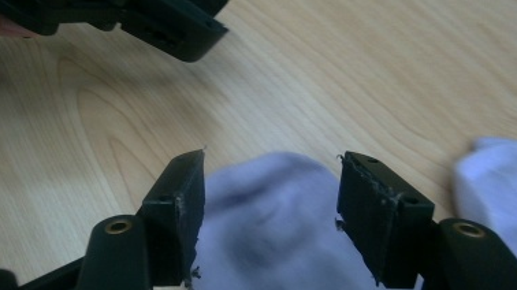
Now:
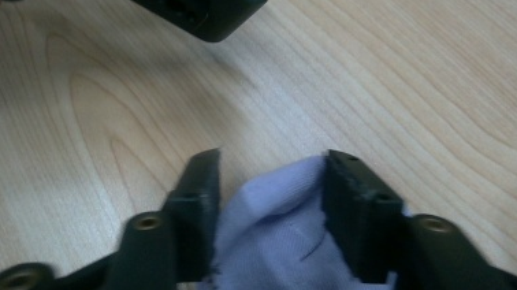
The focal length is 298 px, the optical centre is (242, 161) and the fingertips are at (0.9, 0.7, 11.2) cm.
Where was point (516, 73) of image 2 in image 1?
[431, 82]
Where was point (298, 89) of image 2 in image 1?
[260, 98]
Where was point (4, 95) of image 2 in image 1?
[24, 106]
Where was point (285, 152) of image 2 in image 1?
[248, 146]
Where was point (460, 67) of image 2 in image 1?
[388, 79]
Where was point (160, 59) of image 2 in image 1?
[150, 76]
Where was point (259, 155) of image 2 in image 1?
[227, 148]
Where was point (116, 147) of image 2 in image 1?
[115, 144]
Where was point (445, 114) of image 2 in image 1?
[375, 114]
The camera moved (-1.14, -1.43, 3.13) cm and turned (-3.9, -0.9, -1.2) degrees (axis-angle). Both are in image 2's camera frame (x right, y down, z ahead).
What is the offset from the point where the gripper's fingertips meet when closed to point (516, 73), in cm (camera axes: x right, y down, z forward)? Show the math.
Match in image 1: (431, 82)
Lens distortion: small
With the camera's turn undone = (431, 82) rotated by (3.9, 0.9, 1.2) degrees = (443, 63)
Shift in x = 443 - 516 = -73 px
Pixels from centre = 443 - 242 = 201 px
Depth = (focal length × move right - pixels from centre × move ahead) / shift = (298 × (-1.14) - 201 × 3.13) / (-73) = (-339.72 - 629.13) / (-73) = -968.85 / (-73) = 13.3 cm
Right of the camera = (x - centre x) × depth / focal length = (516 - 242) × 13.3 / 298 = 12.2 cm
Down from the camera = (y - centre y) × depth / focal length = (73 - 161) × 13.3 / 298 = -3.9 cm
Offset = (right, down, depth) - fingertips = (12.2, -3.9, 13.3) - (0.9, 0.7, 11.2) = (11.3, -4.6, 2.1) cm
Is that point where the fingertips would close? no
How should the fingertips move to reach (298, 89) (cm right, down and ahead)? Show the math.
Match in image 1: (260, 98)
Lens distortion: small
With the camera's turn undone = (260, 98) rotated by (3.9, 0.9, 1.2) degrees = (267, 77)
Shift in x = 267 - 298 = -31 px
Pixels from centre = 267 - 242 = 25 px
Depth = (focal length × move right - pixels from centre × move ahead) / shift = (298 × (-1.14) - 25 × 3.13) / (-31) = (-339.72 - 78.25) / (-31) = -417.97 / (-31) = 13.5 cm
Right of the camera = (x - centre x) × depth / focal length = (298 - 242) × 13.5 / 298 = 2.5 cm
Down from the camera = (y - centre y) × depth / focal length = (89 - 161) × 13.5 / 298 = -3.3 cm
Offset = (right, down, depth) - fingertips = (2.5, -3.3, 13.5) - (0.9, 0.7, 11.2) = (1.6, -4.0, 2.3) cm
Is that point where the fingertips would close? no
